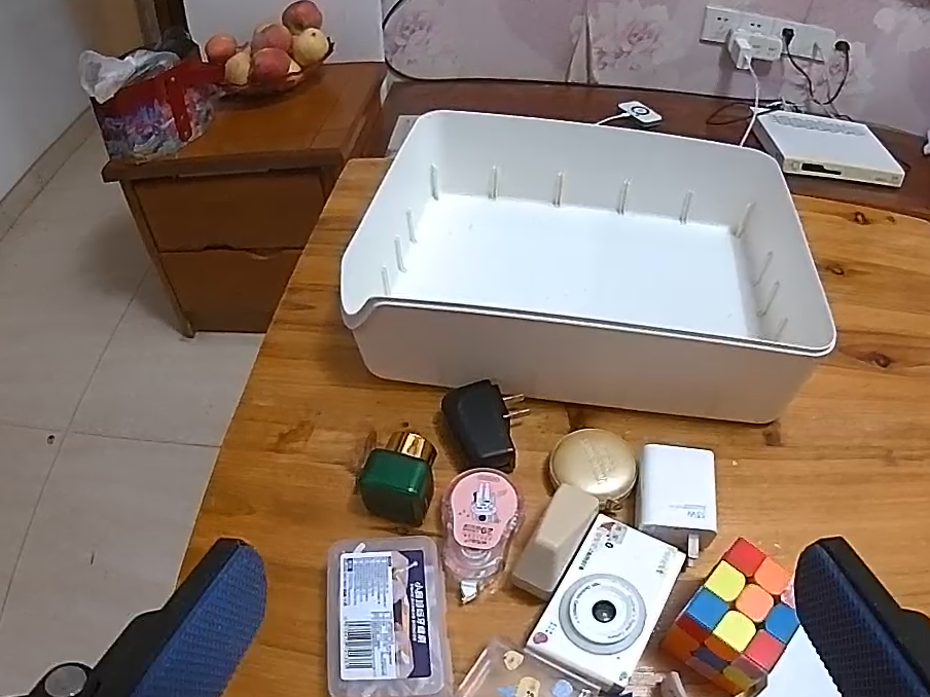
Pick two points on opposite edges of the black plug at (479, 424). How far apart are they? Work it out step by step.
Actual span: about 4.3 cm
Endpoints: (441, 421), (512, 427)
Apparent span = sqrt((512 - 441)^2 + (427 - 421)^2) = 71 px
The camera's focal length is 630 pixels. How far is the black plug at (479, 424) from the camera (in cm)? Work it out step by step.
Depth = focal length * actual span / apparent span = 630 * 4.3 / 71 = 38.2 cm
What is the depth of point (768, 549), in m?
0.348
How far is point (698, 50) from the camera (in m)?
1.294
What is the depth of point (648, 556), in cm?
32.5
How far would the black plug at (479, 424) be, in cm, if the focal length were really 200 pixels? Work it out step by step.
Depth = focal length * actual span / apparent span = 200 * 4.3 / 71 = 12.1 cm
